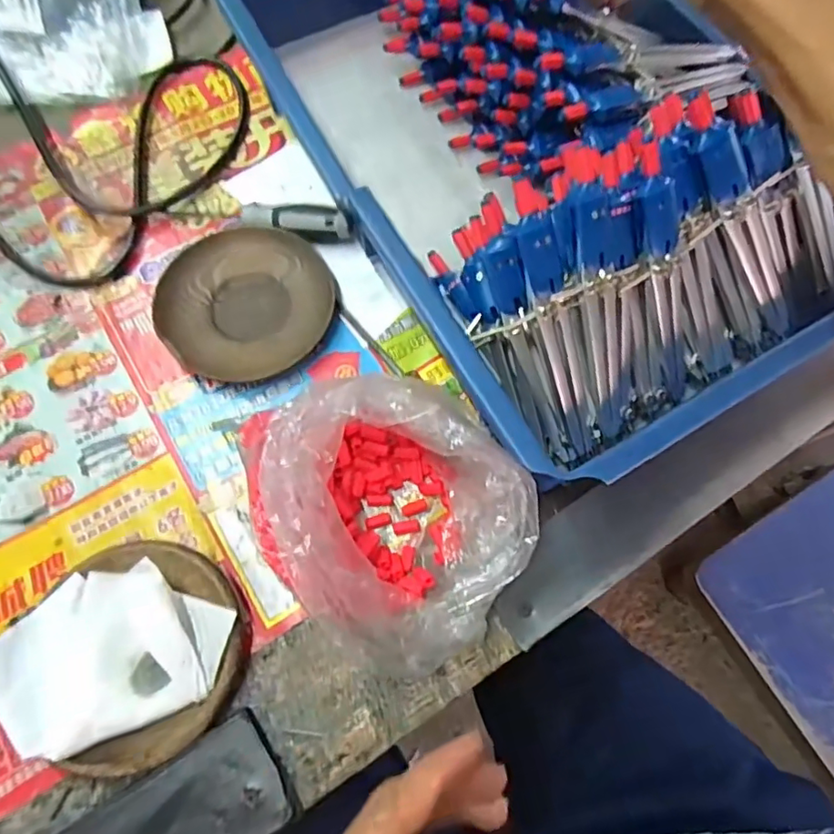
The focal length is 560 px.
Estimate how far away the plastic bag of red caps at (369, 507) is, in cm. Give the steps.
Endpoints: (275, 411), (481, 636)
Actual span ≈ 16.3 cm
Span in pixels = √((481 − 275)² + (636 − 411)²) = 305 px
Distance from the camera = focal length × actual span / span in pixels = 560 × 16.3 / 305 = 29.9 cm
